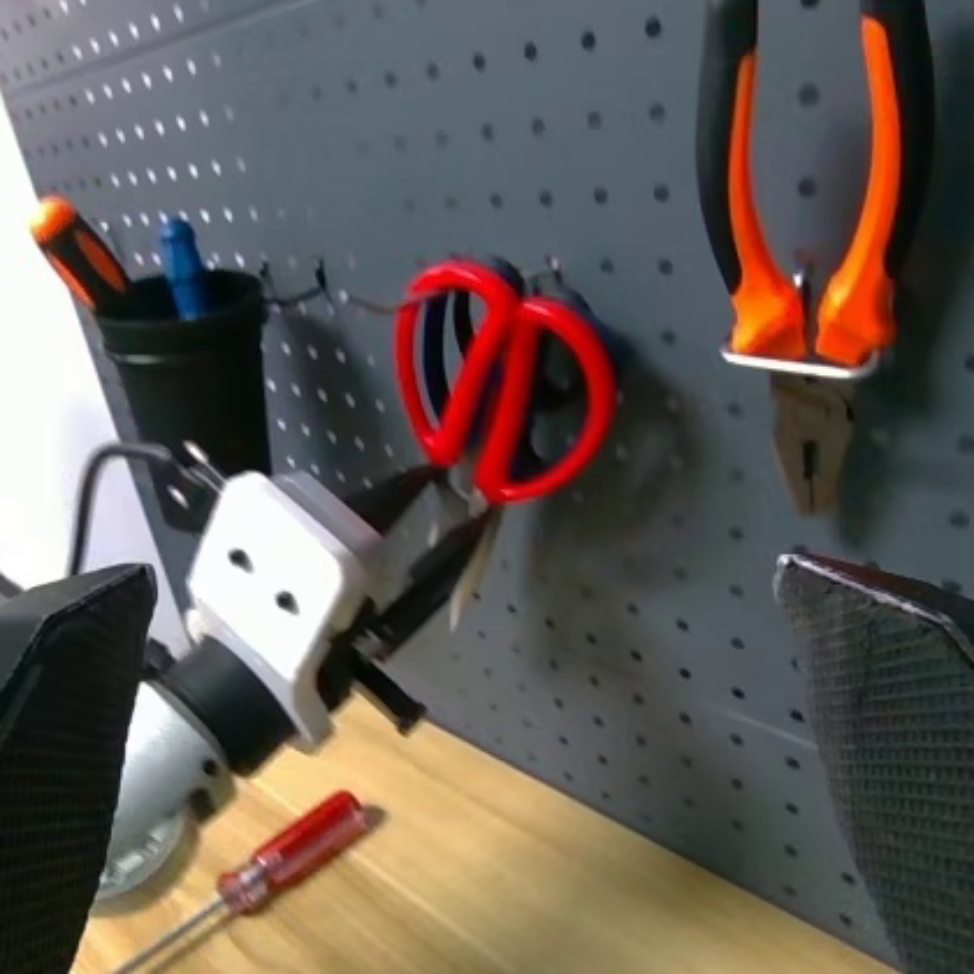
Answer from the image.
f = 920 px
[request] If you measured the screwdriver seen at [93, 272] with a tape, what would you get along its longest side (cm)?
[reply] I make the screwdriver seen at [93, 272] about 6 cm.
[request] How far away does the screwdriver seen at [93, 272] sit from the point where this was shot (cm)?
[reply] It's roughly 40 cm from the lens.
[request] Could you tell me how far apart the screwdriver seen at [93, 272] and the pliers seen at [836, 339] really are (cm)?
[reply] Best guess: 30 cm.
